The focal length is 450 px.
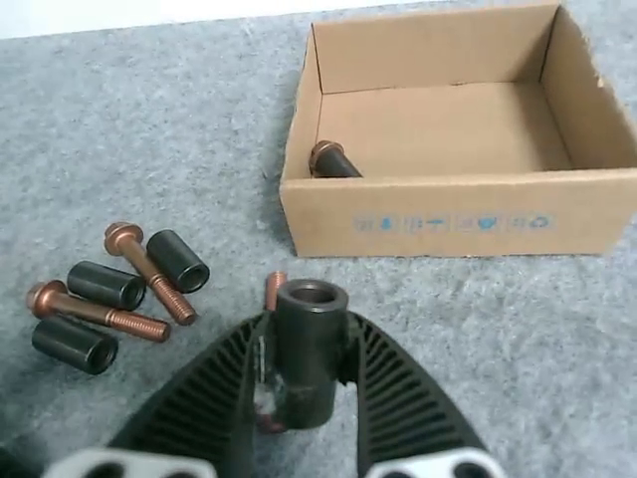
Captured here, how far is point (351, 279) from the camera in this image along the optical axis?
221 millimetres

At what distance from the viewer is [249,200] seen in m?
0.263

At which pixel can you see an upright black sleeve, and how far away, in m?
[312, 374], 0.110 m

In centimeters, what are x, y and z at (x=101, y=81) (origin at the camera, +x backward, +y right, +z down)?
(-36.7, -18.7, -12.9)

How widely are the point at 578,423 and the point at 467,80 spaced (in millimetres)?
223

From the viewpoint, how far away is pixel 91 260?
0.809 ft

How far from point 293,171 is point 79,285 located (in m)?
0.118

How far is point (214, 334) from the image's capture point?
0.209 metres

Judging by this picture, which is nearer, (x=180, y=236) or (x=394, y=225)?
(x=394, y=225)

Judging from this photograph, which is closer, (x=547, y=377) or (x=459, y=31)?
(x=547, y=377)

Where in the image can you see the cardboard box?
[458,220]

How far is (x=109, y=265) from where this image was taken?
24.3cm

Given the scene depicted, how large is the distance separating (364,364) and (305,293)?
2.4cm

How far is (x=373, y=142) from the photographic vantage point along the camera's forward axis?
0.281 m

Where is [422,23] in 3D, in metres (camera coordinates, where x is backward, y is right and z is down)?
(-0.276, 0.056, -0.132)

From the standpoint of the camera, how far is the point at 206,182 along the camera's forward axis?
0.907ft

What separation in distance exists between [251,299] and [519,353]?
0.123 meters

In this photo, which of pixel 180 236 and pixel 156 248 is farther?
pixel 180 236

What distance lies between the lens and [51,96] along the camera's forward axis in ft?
1.182
